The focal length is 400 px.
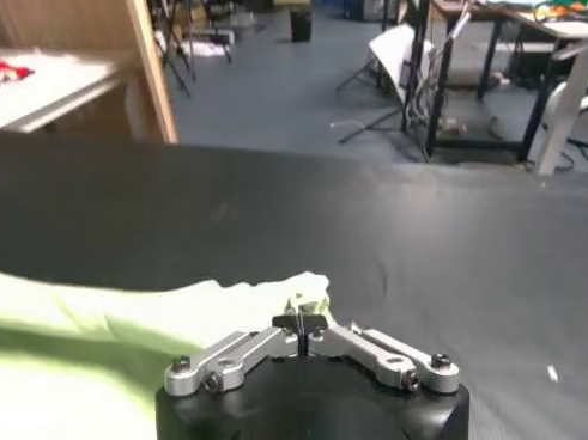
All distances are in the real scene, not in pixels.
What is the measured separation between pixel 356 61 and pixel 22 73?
3.521m

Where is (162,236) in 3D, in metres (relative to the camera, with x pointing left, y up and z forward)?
(0.142, -0.017, 0.419)

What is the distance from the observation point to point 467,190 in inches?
18.83

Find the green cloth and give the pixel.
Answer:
[303, 297]

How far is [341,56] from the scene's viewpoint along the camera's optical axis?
13.512 ft

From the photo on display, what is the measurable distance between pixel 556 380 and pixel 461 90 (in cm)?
331.2

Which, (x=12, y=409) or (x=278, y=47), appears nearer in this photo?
(x=12, y=409)

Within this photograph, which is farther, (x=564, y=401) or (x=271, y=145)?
(x=271, y=145)

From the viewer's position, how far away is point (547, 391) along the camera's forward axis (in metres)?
0.272

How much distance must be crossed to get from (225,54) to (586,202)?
14.409 feet

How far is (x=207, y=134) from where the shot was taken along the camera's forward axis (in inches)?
103.81

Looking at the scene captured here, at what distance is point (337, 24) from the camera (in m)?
5.531

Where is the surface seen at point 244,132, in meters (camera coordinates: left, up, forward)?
(0.332, 0.590, 2.651)

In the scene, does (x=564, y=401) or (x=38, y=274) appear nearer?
(x=564, y=401)

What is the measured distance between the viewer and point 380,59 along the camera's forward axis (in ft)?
9.370

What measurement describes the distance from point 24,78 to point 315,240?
3.081 ft

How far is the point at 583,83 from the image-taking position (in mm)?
1333

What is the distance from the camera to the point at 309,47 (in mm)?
4504
